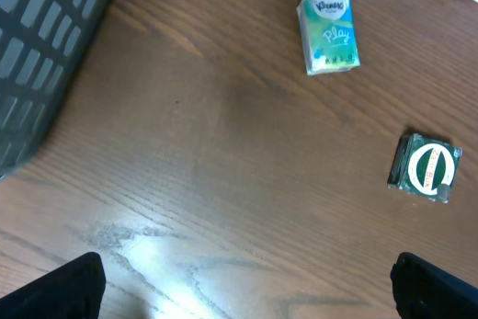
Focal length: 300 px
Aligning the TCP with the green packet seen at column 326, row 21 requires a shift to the right.
